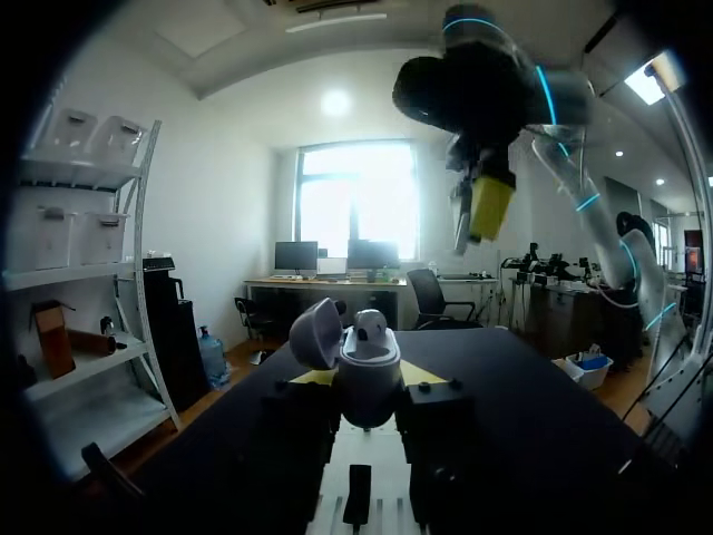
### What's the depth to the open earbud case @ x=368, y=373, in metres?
From the lens, the open earbud case @ x=368, y=373 is about 0.08 m away.

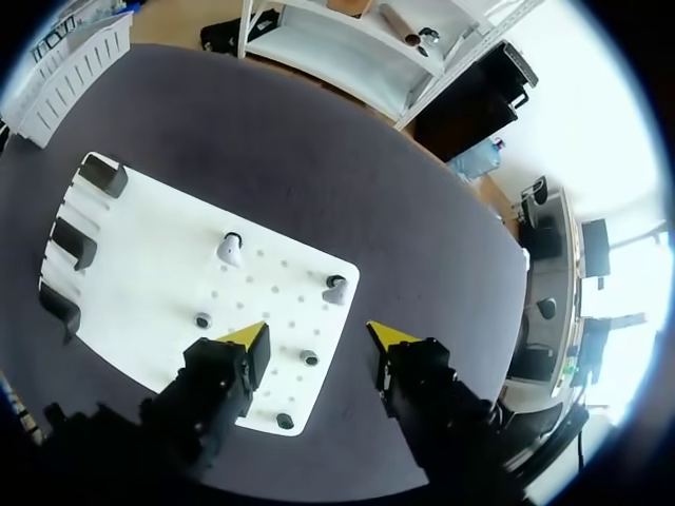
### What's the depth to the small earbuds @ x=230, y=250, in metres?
From the lens, the small earbuds @ x=230, y=250 is about 0.12 m away.

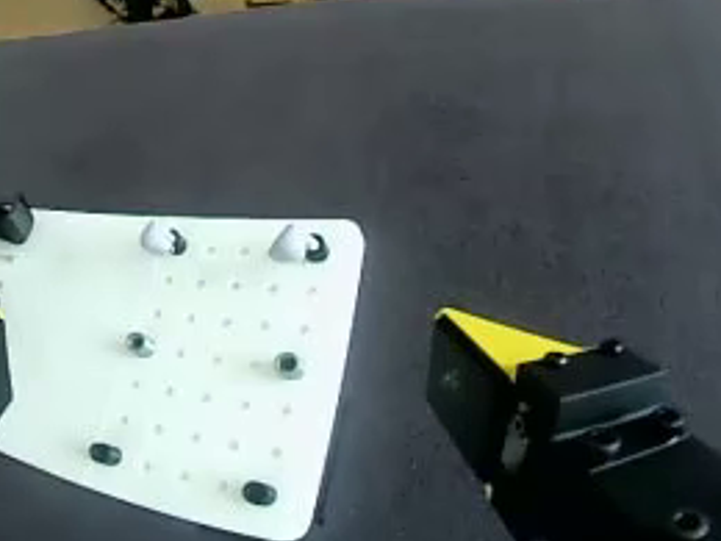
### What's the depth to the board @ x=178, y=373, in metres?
From the lens, the board @ x=178, y=373 is about 0.28 m away.

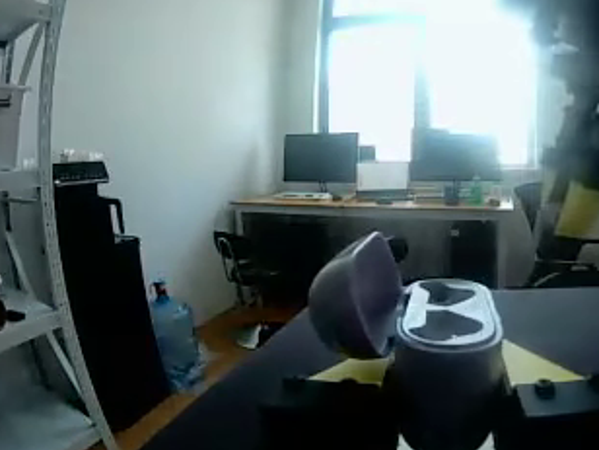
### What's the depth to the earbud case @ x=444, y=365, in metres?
From the lens, the earbud case @ x=444, y=365 is about 0.08 m away.

